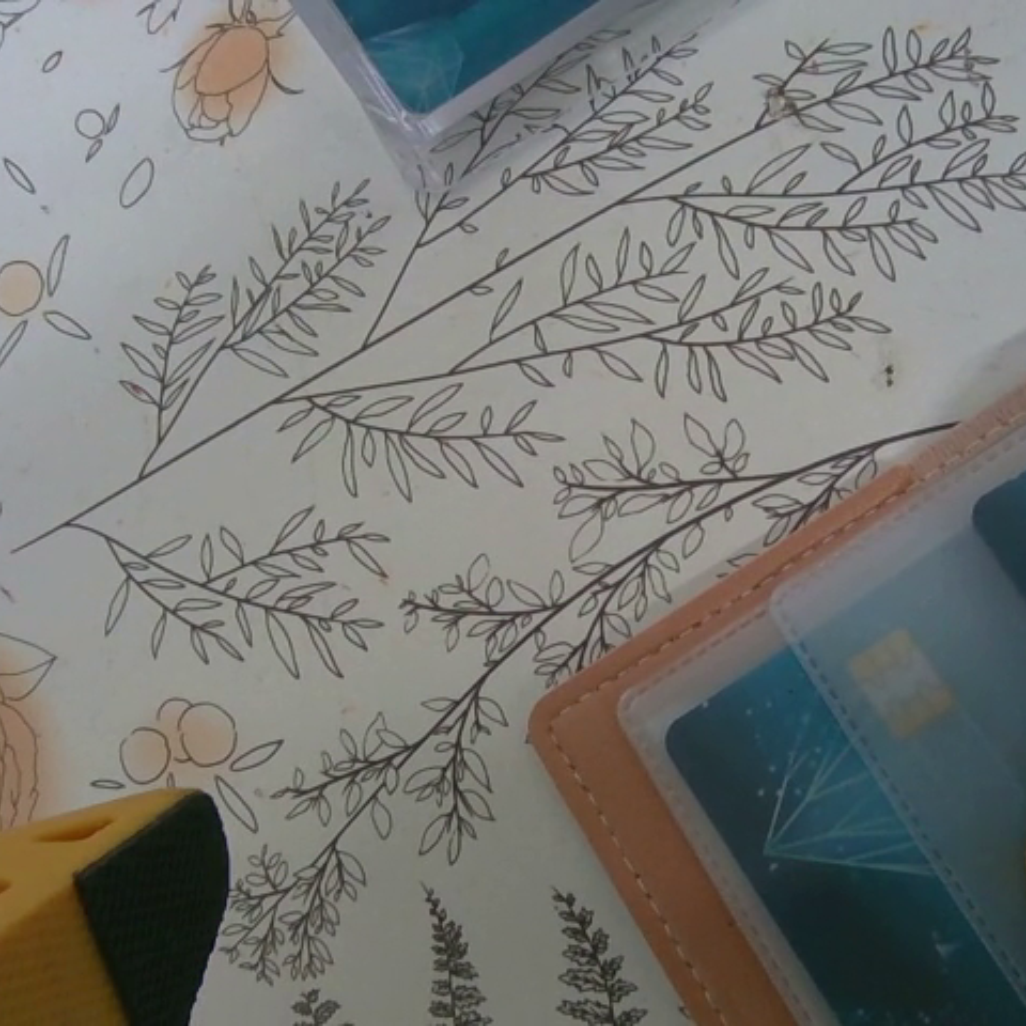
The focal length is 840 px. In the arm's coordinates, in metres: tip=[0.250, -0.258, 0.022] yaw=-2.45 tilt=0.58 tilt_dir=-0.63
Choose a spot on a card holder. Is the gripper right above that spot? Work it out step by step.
Card holder: pixel (933, 725)
Where the gripper would land: (644, 799)
Gap right in the image ~ 0.035 m
Gap up in the image ~ 0.010 m
Image right, in the arm's axes = (cos(yaw), sin(yaw)) = (cos(-2.45), sin(-2.45)) = (-0.770, -0.638)
Image up, in the arm's axes = (-sin(yaw), cos(yaw)) = (0.638, -0.770)
Move = gap right * image right + gap up * image up = 0.035 * (-0.770, -0.638) + 0.010 * (0.638, -0.770) = (-0.021, -0.030) m
Target = tip + move = (0.250, -0.258) + (-0.021, -0.030) = (0.229, -0.288) m
Length of the move = sqrt((-0.021)**2 + (-0.030)**2) = 0.037 m
Lined up (within 0.02 m)? 0.037 >= 0.02, so no
